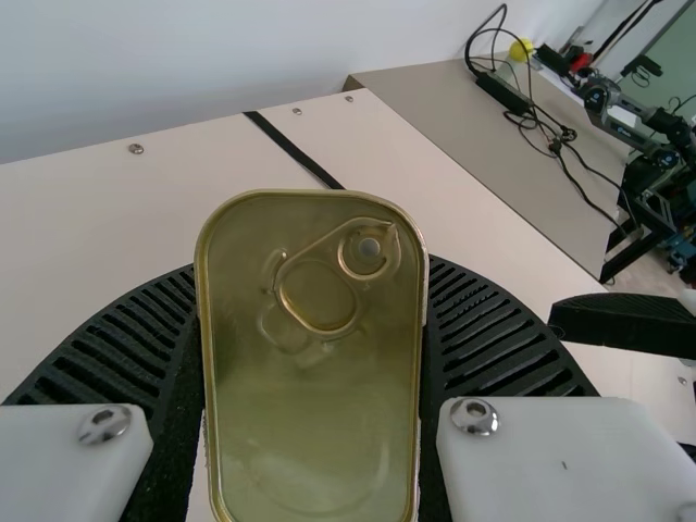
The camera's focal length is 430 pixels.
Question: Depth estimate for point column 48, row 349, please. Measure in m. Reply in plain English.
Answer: The z-distance from the camera to point column 48, row 349 is 0.279 metres.

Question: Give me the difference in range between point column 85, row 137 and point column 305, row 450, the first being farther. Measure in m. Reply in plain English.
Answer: Compared with point column 305, row 450, point column 85, row 137 is farther from the lens by 0.349 metres.

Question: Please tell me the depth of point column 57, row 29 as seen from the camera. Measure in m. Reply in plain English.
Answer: By my estimate, point column 57, row 29 is 0.368 metres from the camera.

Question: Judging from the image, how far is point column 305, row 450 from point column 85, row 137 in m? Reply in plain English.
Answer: As the crow flies, point column 305, row 450 to point column 85, row 137 is 0.479 metres.

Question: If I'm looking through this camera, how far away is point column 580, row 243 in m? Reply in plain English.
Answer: The distance between the lens and point column 580, row 243 is 0.764 metres.

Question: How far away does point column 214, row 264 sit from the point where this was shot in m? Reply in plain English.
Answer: The picture puts point column 214, row 264 at a depth of 0.103 metres.

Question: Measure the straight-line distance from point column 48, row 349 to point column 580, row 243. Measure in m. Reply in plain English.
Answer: The distance of point column 48, row 349 from point column 580, row 243 is about 0.792 metres.

